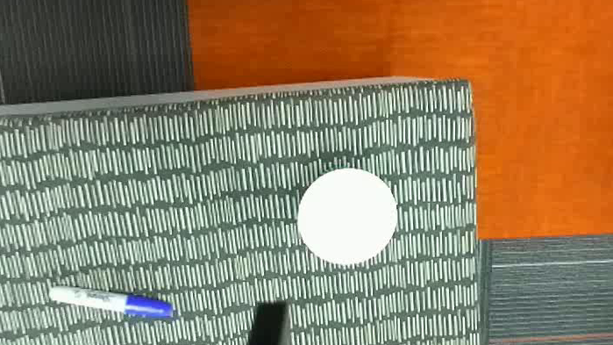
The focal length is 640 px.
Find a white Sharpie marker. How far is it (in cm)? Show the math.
Pixel: (117, 302)
Edges: (49, 291), (172, 312)
Span in the image = sqrt((172 - 49)^2 + (312 - 291)^2) = 125 px
Physical span ≈ 14.0 cm
Depth = focal length * physical span / span in the image = 640 * 14.0 / 125 = 71.7 cm
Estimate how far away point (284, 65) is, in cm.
131.6
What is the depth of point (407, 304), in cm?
80.5
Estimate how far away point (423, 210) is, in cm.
77.0
